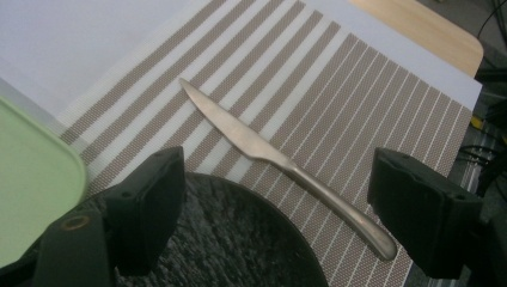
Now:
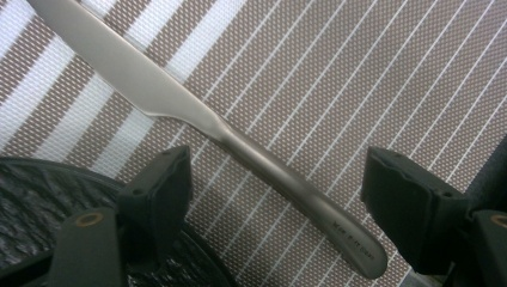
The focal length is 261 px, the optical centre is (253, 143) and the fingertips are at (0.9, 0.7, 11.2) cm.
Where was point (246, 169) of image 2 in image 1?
[304, 189]
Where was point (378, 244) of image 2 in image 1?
[391, 239]
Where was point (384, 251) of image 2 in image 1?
[395, 244]
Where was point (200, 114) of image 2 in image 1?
[277, 157]
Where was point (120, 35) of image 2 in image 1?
[236, 118]
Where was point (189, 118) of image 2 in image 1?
[272, 160]
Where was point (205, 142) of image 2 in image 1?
[280, 174]
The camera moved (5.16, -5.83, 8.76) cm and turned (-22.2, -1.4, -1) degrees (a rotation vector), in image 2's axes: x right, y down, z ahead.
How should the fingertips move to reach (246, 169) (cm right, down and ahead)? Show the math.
Same point in image 1: (304, 189)
Lens distortion: small
Corrected for the turn = (304, 189) rotated by (22.2, 1.4, 1) degrees = (311, 87)
Parallax in y = 87 - 169 = -82 px
Pixels from centre = 87 - 143 = -56 px
Depth = (focal length * move down - pixels from centre * move ahead) / parallax = (261 * (-5.83) - (-56) * 8.76) / (-82) = (-1521.63 - (-490.56)) / (-82) = -1031.07 / (-82) = 12.6 cm
Right of the camera = (x - centre x) * depth / focal length = (246 - 253) * 12.6 / 261 = -0.3 cm
Down from the camera = (y - centre y) * depth / focal length = (169 - 143) * 12.6 / 261 = 1.3 cm
Offset = (right, down, depth) - fingertips = (-0.3, 1.3, 12.6) - (0.9, 0.7, 11.2) = (-1.2, 0.6, 1.4) cm
Between the fingers? maybe
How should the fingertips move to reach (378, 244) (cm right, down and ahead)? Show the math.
Same point in image 1: (391, 239)
Lens distortion: small
Corrected for the turn = (391, 239) rotated by (22.2, 1.4, 1) degrees = (390, 137)
Parallax in y = 137 - 244 = -107 px
Pixels from centre = 137 - 143 = -6 px
Depth = (focal length * move down - pixels from centre * move ahead) / parallax = (261 * (-5.83) - (-6) * 8.76) / (-107) = (-1521.63 - (-52.56)) / (-107) = -1469.07 / (-107) = 13.7 cm
Right of the camera = (x - centre x) * depth / focal length = (378 - 253) * 13.7 / 261 = 6.6 cm
Down from the camera = (y - centre y) * depth / focal length = (244 - 143) * 13.7 / 261 = 5.3 cm
Offset = (right, down, depth) - fingertips = (6.6, 5.3, 13.7) - (0.9, 0.7, 11.2) = (5.7, 4.6, 2.5) cm
Between the fingers? no
